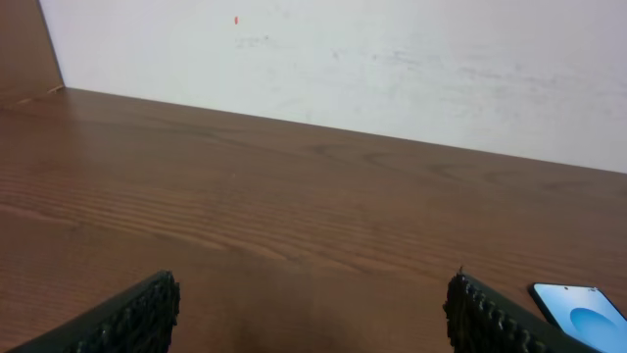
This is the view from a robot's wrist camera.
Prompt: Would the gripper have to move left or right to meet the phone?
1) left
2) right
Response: 2

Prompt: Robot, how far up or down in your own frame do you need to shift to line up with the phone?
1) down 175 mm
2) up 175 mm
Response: 1

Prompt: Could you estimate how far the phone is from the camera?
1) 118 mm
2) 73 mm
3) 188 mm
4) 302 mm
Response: 4

